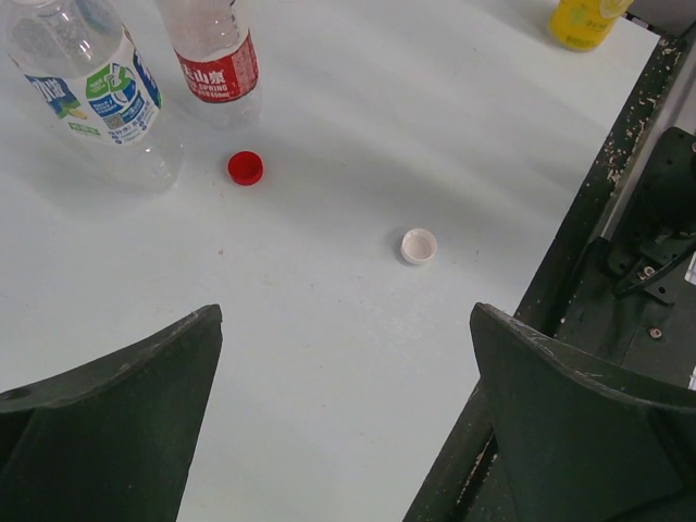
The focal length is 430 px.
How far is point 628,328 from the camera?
378mm

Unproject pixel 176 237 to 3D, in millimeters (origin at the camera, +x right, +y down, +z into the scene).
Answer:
(-158, -24, 382)

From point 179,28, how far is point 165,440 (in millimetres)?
316

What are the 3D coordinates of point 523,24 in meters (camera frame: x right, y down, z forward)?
(0.205, -0.287, 0.503)

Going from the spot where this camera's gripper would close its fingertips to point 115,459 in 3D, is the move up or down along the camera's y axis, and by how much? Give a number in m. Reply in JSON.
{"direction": "down", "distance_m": 0.020}

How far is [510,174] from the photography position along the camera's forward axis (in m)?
0.431

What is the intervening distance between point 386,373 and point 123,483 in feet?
0.935

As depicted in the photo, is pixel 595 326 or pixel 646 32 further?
pixel 646 32

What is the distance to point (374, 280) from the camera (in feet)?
1.252

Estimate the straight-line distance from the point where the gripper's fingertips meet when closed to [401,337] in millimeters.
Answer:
226

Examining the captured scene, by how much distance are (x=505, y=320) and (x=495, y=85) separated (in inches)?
16.58

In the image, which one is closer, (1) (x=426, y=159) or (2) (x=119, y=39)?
(2) (x=119, y=39)

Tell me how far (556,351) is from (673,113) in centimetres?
52.5

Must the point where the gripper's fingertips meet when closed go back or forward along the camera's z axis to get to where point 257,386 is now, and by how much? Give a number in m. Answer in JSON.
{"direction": "forward", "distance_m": 0.195}

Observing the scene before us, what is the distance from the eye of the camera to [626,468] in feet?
0.219

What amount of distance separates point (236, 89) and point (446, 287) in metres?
0.254

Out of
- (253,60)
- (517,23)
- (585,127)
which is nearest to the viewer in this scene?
(253,60)

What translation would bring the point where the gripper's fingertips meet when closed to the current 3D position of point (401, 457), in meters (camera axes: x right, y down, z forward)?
(0.041, 0.135, 0.185)

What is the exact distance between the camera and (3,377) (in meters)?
0.334

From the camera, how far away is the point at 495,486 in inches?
12.89

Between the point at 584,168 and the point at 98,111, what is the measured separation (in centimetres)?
44.4

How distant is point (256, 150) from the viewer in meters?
0.417

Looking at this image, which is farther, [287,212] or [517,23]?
[517,23]

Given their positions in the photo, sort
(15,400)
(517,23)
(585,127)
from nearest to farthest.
(15,400)
(585,127)
(517,23)

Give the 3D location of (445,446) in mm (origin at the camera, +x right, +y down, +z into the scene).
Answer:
(75, 146, 340)

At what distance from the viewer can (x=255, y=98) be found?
401 millimetres

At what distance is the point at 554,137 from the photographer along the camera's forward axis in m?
0.450
